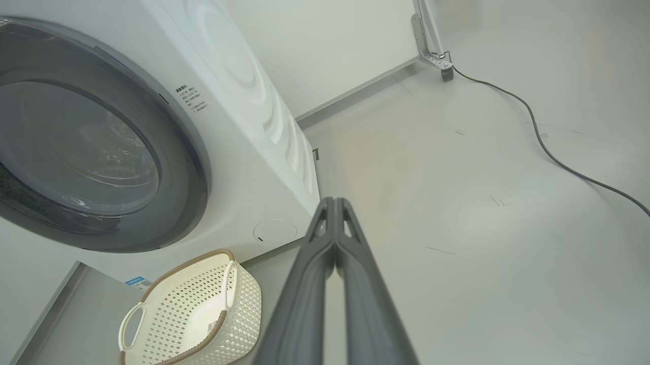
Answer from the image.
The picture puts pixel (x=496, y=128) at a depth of 27.0 inches.
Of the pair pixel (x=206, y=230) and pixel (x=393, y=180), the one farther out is pixel (x=393, y=180).
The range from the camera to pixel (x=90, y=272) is 47.0 inches.
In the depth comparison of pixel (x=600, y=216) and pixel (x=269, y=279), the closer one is pixel (x=600, y=216).
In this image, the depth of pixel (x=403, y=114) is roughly 36.5 inches.
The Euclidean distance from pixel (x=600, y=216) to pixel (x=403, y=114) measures 25.2 inches.
